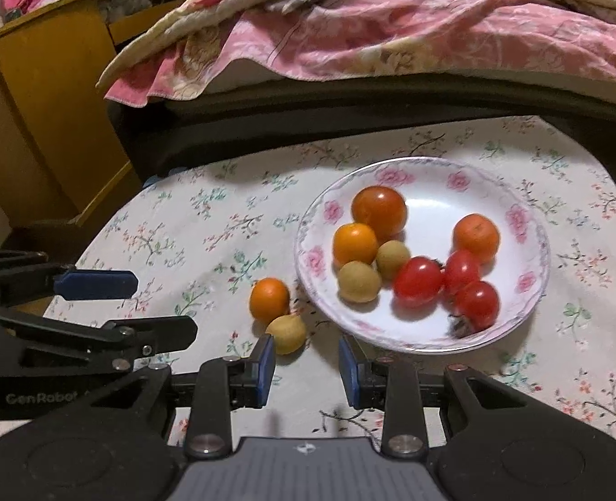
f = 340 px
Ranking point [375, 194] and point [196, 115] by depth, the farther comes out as point [196, 115].
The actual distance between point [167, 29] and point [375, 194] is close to 12.7 inches.
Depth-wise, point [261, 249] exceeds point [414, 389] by 8.1 inches.
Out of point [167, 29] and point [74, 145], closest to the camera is point [167, 29].
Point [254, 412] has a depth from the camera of 7.6 inches.
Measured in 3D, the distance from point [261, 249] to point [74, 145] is 26.0 inches.
